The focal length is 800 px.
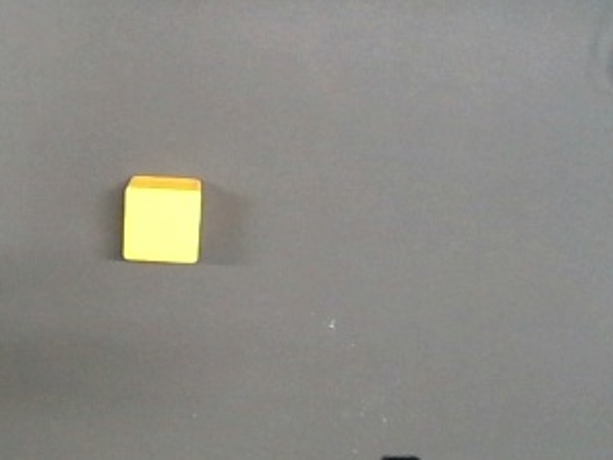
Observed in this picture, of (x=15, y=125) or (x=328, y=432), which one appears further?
(x=328, y=432)

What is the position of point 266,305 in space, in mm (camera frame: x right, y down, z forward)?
(-32, 57, 608)

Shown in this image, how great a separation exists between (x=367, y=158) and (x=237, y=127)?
98 millimetres

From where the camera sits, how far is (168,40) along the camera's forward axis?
55.6 centimetres

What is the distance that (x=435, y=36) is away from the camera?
584mm

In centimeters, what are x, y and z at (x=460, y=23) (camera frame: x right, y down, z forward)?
(10.7, -14.6, 58.5)

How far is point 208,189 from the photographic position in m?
0.58

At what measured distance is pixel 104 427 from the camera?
2.006ft

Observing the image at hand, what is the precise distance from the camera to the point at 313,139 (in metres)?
0.59

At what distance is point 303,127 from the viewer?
1.916 feet

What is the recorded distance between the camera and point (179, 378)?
2.006 ft

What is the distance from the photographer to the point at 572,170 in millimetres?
619

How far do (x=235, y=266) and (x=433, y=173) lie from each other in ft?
0.53

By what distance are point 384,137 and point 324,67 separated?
0.07 metres

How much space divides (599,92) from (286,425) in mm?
338

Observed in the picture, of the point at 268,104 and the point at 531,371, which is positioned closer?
the point at 268,104

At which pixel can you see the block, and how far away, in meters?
(158, 220), 0.528 meters

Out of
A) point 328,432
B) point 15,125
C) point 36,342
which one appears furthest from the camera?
point 328,432
